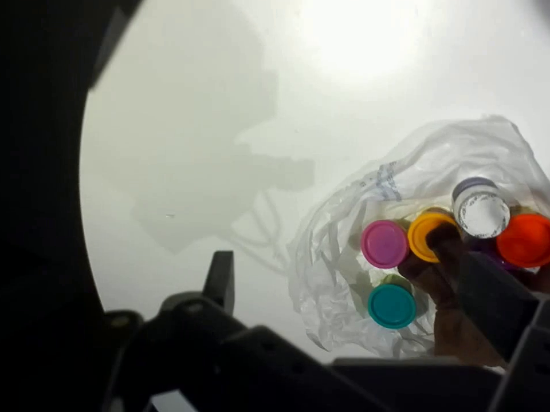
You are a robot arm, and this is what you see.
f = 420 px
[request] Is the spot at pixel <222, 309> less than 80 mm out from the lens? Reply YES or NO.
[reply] NO
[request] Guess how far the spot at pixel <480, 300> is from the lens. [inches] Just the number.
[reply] 6
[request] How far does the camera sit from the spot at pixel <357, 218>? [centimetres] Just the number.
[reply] 46
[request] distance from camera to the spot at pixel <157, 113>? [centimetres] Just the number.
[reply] 57
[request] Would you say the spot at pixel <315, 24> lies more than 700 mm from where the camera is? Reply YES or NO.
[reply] NO
